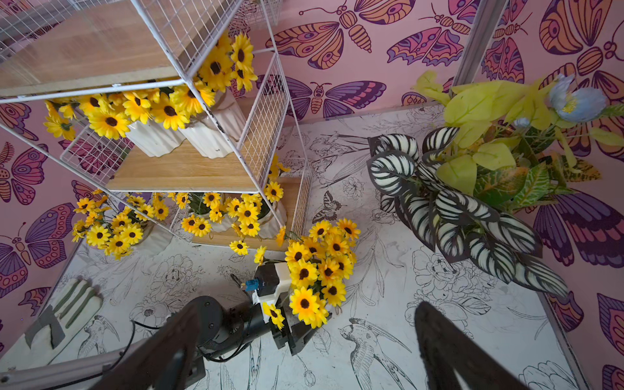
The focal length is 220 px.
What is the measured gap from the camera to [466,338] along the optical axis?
2.83 inches

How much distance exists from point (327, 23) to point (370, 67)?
156 millimetres

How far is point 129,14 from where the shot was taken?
0.261 metres

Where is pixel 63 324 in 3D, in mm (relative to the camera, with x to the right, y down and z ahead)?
(-588, 301, 529)

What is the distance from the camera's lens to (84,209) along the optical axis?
457mm

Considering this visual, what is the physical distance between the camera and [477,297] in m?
0.392

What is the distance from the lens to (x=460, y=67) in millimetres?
584

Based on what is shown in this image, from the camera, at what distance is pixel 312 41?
21.88 inches

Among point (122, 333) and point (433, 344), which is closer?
point (433, 344)

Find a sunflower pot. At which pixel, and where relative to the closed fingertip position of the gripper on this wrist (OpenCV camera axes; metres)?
[317, 266], offset (0.016, 0.053, 0.226)

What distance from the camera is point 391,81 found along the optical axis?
2.061ft

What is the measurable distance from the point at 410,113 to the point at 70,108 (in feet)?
2.360

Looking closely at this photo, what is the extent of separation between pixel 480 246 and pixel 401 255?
0.202m

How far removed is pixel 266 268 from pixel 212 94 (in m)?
0.224

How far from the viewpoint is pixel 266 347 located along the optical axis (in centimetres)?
42.4

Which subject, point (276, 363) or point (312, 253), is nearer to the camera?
point (312, 253)

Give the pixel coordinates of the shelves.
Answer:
(182, 168)

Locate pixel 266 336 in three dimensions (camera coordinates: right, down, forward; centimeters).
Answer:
(-8.0, 26.8, 43.2)

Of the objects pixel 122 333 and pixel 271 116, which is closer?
pixel 271 116
